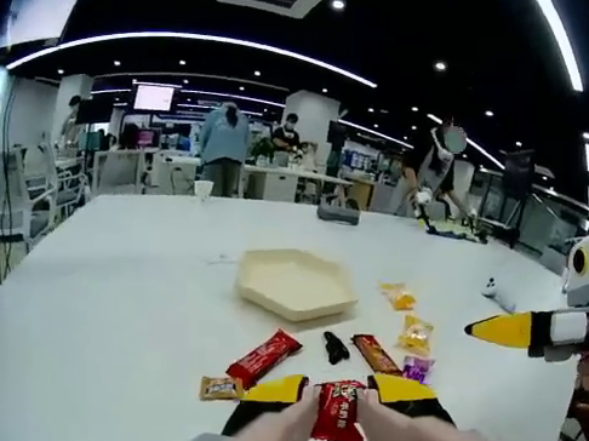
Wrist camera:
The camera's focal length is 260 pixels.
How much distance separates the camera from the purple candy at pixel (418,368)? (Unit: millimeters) I'd estimate 240 mm.
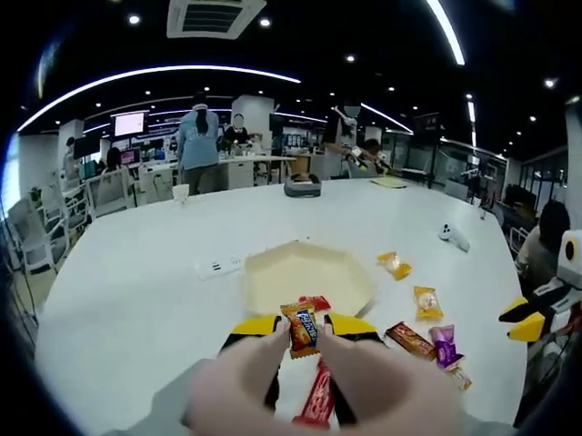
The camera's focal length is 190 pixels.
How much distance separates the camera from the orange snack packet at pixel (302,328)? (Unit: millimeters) I'd estimate 113 mm.
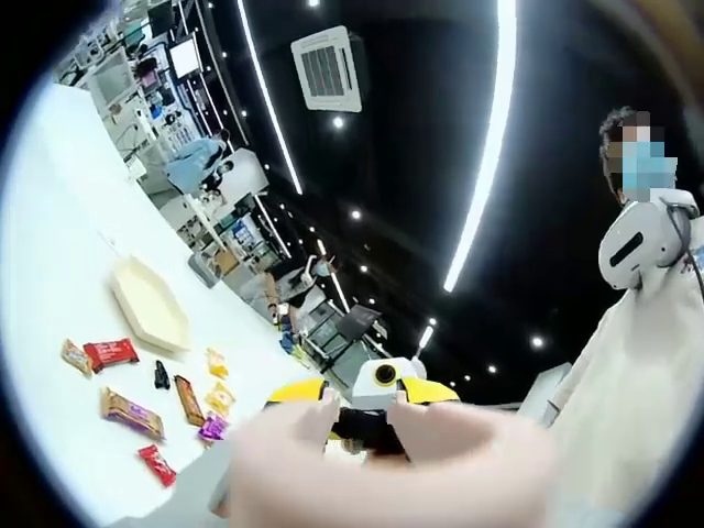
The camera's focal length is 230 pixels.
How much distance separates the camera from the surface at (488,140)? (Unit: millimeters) I'd estimate 1217 mm.
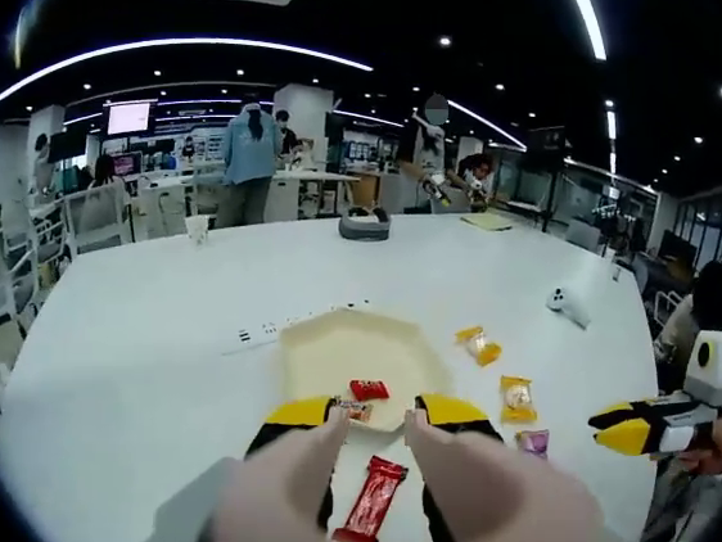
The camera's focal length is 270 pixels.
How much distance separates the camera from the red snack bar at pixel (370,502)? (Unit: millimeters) I'd estimate 164 mm.
